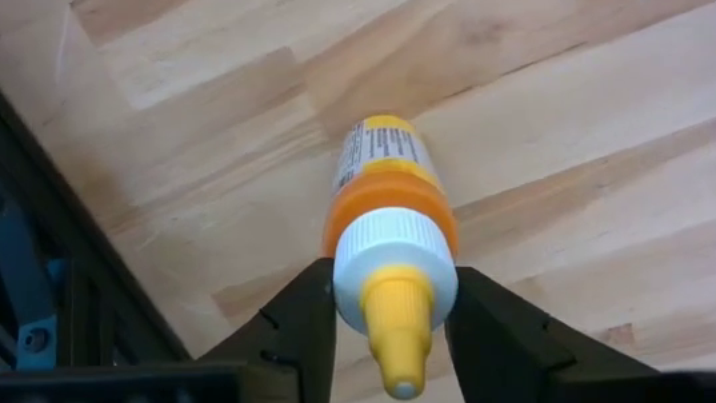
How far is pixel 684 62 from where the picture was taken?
162 millimetres

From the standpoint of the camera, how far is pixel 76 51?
0.535 feet

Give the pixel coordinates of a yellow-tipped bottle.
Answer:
(386, 228)

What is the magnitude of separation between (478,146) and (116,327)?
17.1 centimetres

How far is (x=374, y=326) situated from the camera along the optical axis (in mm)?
82

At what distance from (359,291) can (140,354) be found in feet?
0.50

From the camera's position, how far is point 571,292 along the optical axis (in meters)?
0.20

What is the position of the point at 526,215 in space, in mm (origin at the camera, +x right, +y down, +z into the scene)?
(73, 6, 188)

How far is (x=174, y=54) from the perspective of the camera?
0.536ft

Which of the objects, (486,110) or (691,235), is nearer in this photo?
(486,110)

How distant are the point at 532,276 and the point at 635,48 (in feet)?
0.34

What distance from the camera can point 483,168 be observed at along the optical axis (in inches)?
7.07

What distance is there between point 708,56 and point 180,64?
0.653 feet

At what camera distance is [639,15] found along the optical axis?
0.15 m

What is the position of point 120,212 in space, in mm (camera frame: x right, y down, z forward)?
(-105, 5, 190)

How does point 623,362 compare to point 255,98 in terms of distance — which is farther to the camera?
point 255,98

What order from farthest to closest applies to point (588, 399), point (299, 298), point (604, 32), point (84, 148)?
point (84, 148) → point (604, 32) → point (299, 298) → point (588, 399)

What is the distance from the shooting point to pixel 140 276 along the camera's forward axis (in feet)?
0.67
